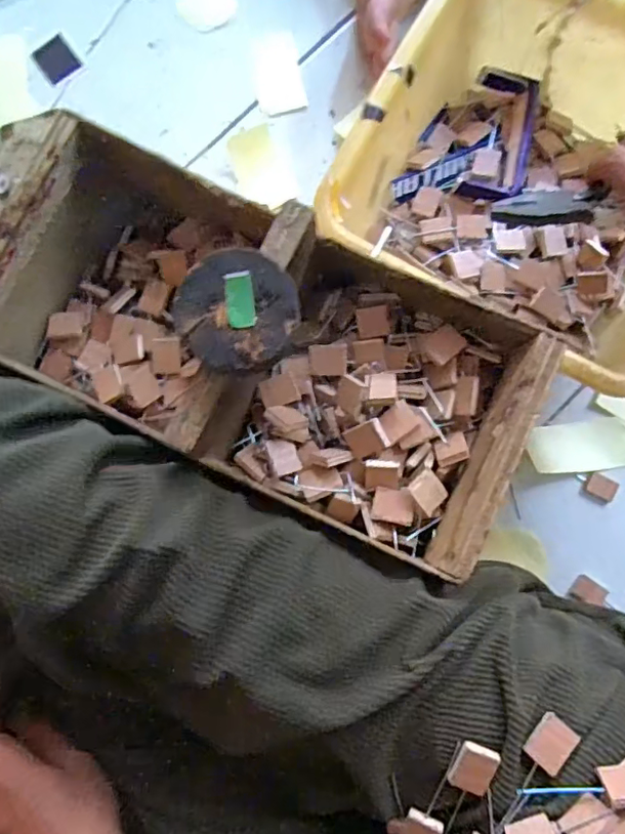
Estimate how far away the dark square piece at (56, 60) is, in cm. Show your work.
Endpoints: (44, 43), (69, 77)
Physical size ~ 4.1 cm
Size in the image = sqrt((69 - 44)**2 + (77 - 43)**2) = 42 px
Focal length ~ 590 px
Depth = focal length * physical size / size in the image = 590 * 4.1 / 42 = 57.6 cm
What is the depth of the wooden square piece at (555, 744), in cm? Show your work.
Endpoints: (565, 723), (535, 764)
Physical size ~ 2.6 cm
Size in the image = sqrt((565 - 535)**2 + (764 - 723)**2) = 51 px
Depth = focal length * physical size / size in the image = 590 * 2.6 / 51 = 30.1 cm
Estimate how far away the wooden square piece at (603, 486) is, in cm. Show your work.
Endpoints: (585, 479), (615, 496)
Physical size ~ 2.9 cm
Size in the image = sqrt((615 - 585)**2 + (496 - 479)**2) = 34 px
Depth = focal length * physical size / size in the image = 590 * 2.9 / 34 = 50.3 cm
